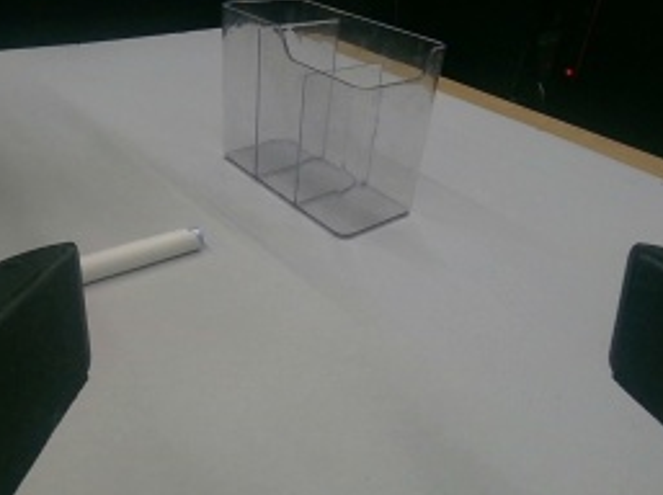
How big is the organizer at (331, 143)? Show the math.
Actual size ≈ 12.1 cm
Edge pixels: (297, 206), (337, 11)
Apparent size = √((337 - 297)² + (206 - 11)²) = 199 px
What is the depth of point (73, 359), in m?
0.088
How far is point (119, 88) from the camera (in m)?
0.491
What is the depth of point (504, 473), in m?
0.191
